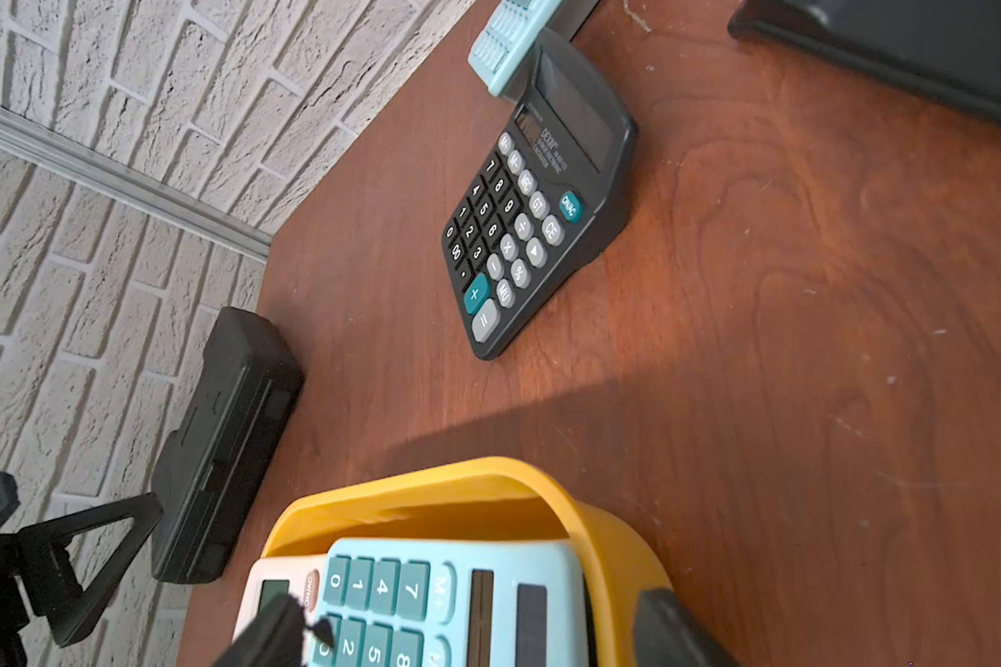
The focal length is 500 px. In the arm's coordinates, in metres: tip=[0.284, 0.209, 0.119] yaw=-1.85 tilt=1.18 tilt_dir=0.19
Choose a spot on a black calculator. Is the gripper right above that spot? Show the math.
Black calculator: pixel (540, 212)
Spot straight below the gripper: (615, 626)
Offset right in the image ≈ -0.046 m
Offset up in the image ≈ 0.178 m
Image right, in the arm's axes = (cos(yaw), sin(yaw)) = (cos(-1.85), sin(-1.85)) = (-0.276, -0.961)
Image up, in the arm's axes = (-sin(yaw), cos(yaw)) = (0.961, -0.276)
Move = offset right × image right + offset up × image up = -0.046 × (-0.276, -0.961) + 0.178 × (0.961, -0.276) = (0.184, -0.005) m
New position = tip + move = (0.284, 0.209) + (0.184, -0.005) = (0.468, 0.204) m
Distance to move = √(0.184² + (-0.005)²) = 0.184 m
Lined up (within 0.02 m)? 0.184 ≥ 0.02, so no
